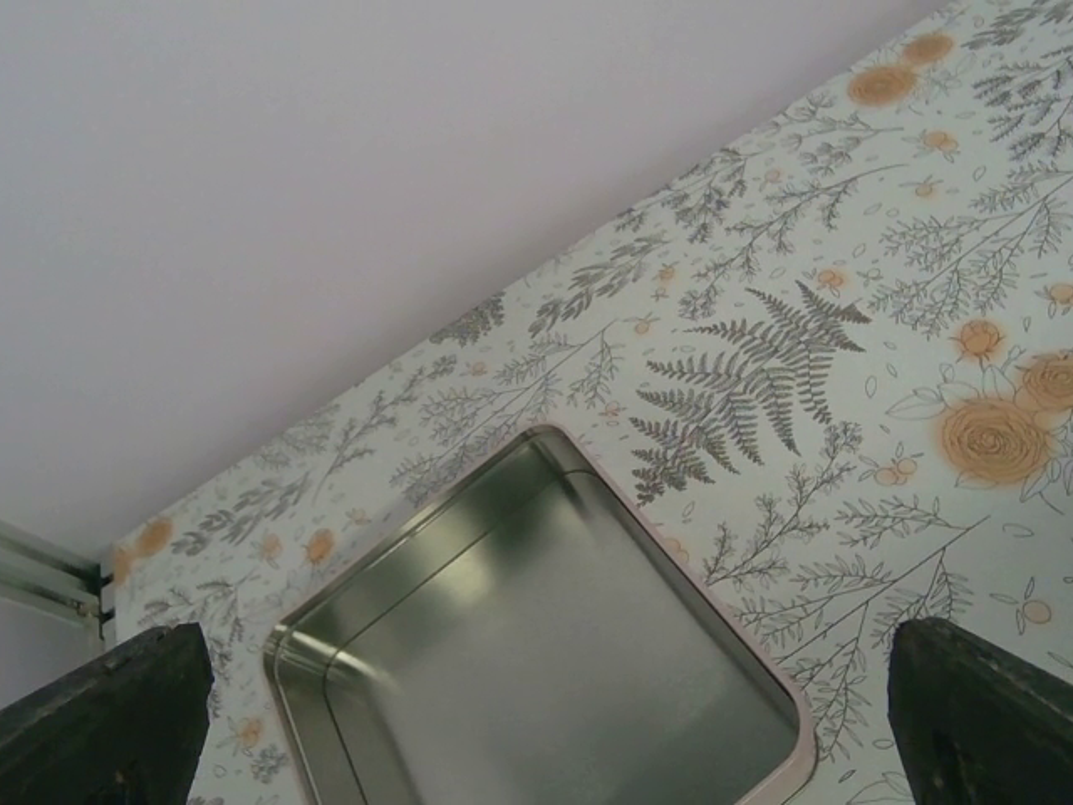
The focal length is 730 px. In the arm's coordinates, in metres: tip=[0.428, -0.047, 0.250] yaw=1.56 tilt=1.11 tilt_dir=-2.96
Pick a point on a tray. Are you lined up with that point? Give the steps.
Tray: at (515, 666)
Spot straight below the gripper: below the picture
Gap right in the picture ≈ -0.105 m
Gap up in the picture ≈ 0.075 m
Picture right, in the arm's axes = (cos(yaw), sin(yaw)) = (cos(1.56), sin(1.56)) = (0.011, 1.000)
Picture up, in the arm's axes = (-sin(yaw), cos(yaw)) = (-1.000, 0.011)
Move = gap right * picture right + gap up * picture up = -0.105 * (0.011, 1.000) + 0.075 * (-1.000, 0.011) = (-0.076, -0.104) m
Goal = tip + move = (0.428, -0.047) + (-0.076, -0.104) = (0.352, -0.151) m
Length of the move = sqrt((-0.076)^2 + (-0.104)^2) = 0.129 m
Lined up (within 0.02 m)? 0.129 >= 0.02, so no
